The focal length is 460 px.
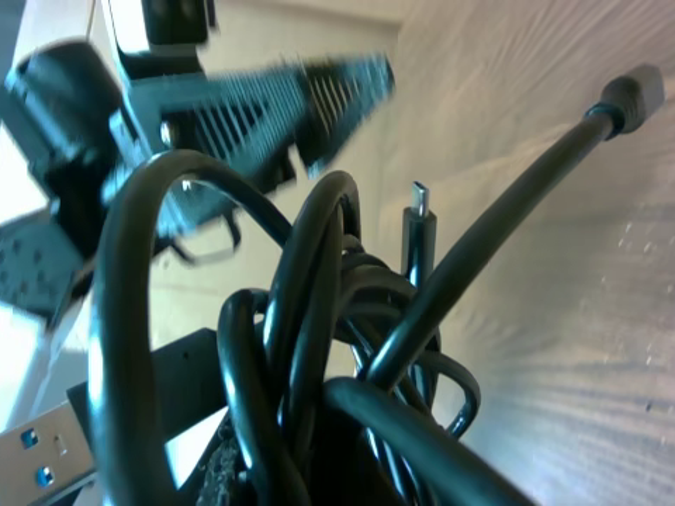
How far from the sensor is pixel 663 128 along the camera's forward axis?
0.27 metres

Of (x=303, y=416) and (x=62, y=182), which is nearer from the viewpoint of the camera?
(x=303, y=416)

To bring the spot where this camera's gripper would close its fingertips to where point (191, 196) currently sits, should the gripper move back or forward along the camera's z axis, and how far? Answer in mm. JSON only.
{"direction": "forward", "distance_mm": 98}

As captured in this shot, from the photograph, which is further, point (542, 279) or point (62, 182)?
point (542, 279)

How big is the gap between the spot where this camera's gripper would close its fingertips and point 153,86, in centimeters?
14.9

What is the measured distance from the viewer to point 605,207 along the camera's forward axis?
0.31m

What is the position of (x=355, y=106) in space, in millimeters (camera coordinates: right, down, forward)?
(8, -73, 229)

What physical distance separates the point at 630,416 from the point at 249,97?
10.74 inches

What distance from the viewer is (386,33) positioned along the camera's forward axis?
98.1 centimetres

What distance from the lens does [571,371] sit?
327 mm

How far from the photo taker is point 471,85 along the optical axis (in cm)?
55.3

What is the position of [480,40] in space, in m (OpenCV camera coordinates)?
(0.166, -0.249, 0.543)

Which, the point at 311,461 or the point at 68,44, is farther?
the point at 68,44

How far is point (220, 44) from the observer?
944mm

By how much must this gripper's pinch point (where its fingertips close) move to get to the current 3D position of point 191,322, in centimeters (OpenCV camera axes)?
(-29.2, 10.9, 82.3)

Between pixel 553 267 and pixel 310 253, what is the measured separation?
317 millimetres

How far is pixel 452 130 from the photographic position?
23.85 inches

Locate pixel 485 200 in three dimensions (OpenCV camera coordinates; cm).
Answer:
(15.3, -5.5, 48.6)

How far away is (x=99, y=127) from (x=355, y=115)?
5.97 inches

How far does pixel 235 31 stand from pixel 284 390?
101.0cm

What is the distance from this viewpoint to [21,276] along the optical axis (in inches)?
10.61

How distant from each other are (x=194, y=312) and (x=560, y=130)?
75.5 cm

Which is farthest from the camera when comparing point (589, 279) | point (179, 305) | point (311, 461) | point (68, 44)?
point (179, 305)

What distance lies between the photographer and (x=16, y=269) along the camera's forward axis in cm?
26.8

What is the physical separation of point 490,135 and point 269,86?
0.37 meters

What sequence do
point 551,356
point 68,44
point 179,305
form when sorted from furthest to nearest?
point 179,305 → point 551,356 → point 68,44

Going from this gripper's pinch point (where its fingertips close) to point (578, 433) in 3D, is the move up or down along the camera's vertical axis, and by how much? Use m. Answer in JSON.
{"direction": "down", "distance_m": 0.086}
